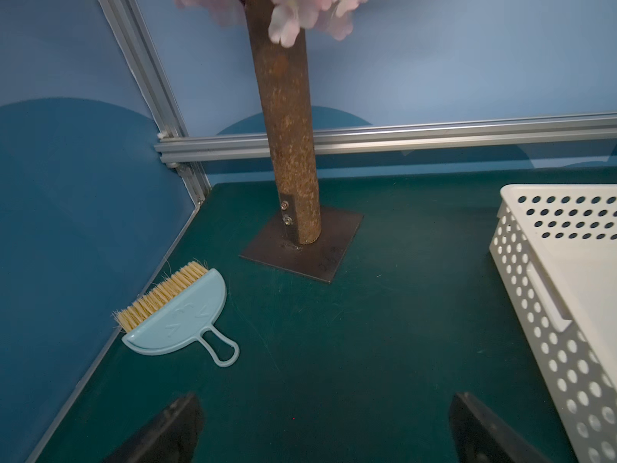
**Does the camera see pixel (113, 429) from a shorter distance than pixel (525, 149)? (yes/no)**
Yes.

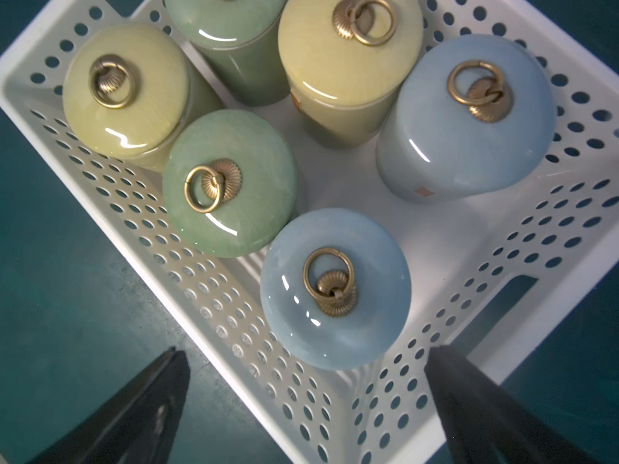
**Does the camera see pixel (340, 359) from a shorter distance than pixel (86, 402)? (yes/no)**
Yes.

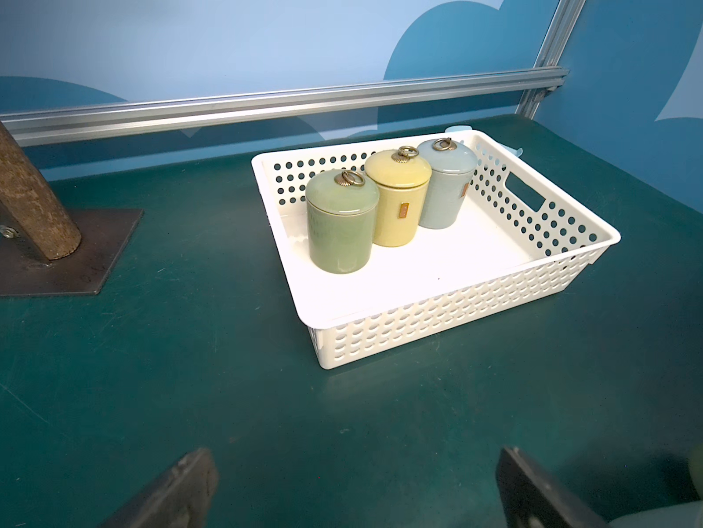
**Does the camera see pixel (52, 345) from a shorter distance than pixel (53, 44)? (yes/no)**
Yes.

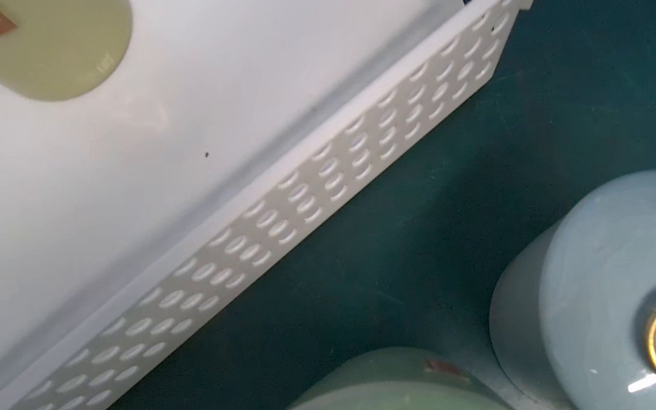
**Does the camera see pixel (480, 327) from a shorter distance than pixel (56, 243)? (yes/no)**
Yes.

